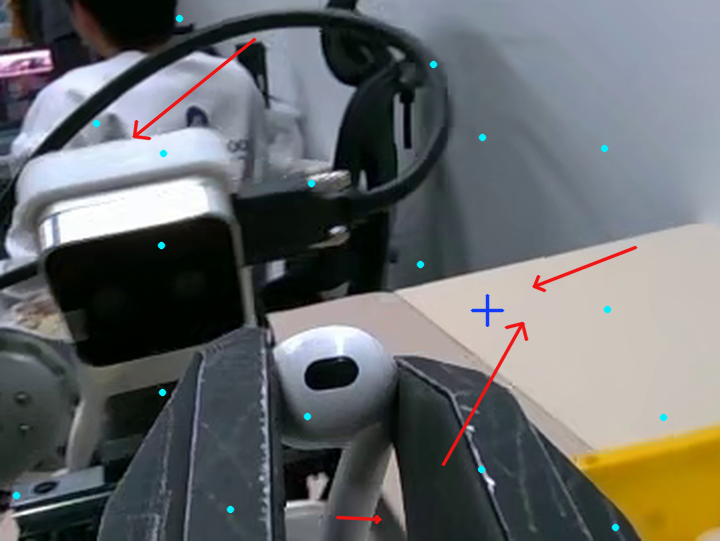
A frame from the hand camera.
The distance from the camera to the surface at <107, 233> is 0.158 meters.
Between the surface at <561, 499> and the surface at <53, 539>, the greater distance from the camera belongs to the surface at <53, 539>.
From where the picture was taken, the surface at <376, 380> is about 0.096 meters away.
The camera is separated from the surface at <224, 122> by 1.121 meters.
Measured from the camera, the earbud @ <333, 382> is 0.095 meters away.
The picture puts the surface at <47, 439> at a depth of 0.271 meters.
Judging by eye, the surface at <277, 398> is 0.091 meters from the camera.
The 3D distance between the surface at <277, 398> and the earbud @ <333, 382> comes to 0.008 meters.
